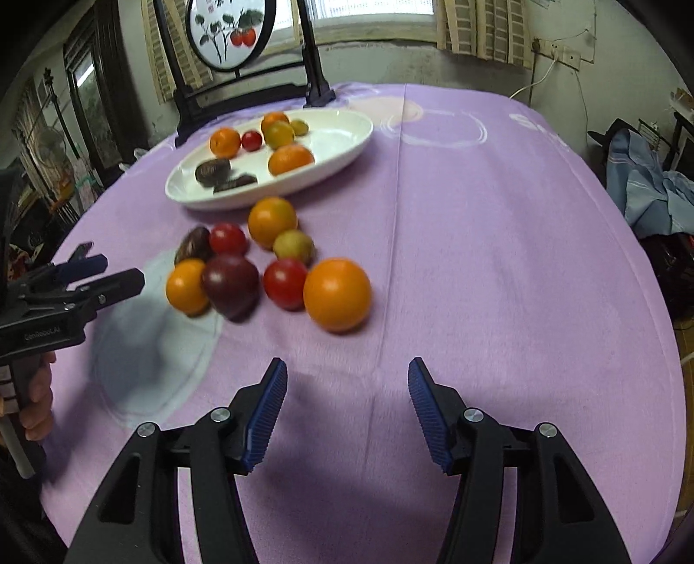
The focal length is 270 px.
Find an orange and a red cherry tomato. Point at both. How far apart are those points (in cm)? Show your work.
Orange: at (336, 288), depth ≈ 13.0 cm
Red cherry tomato: at (285, 277), depth ≈ 14.8 cm
Gap in the image plane ≈ 3.0 cm
Depth gap = 14.8 - 13.0 = 1.8 cm
Distance = sqrt(gap in the image plane^2 + depth gap^2) = sqrt(3.0^2 + 1.8^2) = 3.5 cm
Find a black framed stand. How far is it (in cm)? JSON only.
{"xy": [316, 90], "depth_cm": 39.4}
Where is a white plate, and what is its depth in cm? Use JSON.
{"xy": [338, 136], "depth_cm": 29.5}
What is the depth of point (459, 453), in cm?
6.2
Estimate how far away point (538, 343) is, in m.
0.123
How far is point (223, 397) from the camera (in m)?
0.132
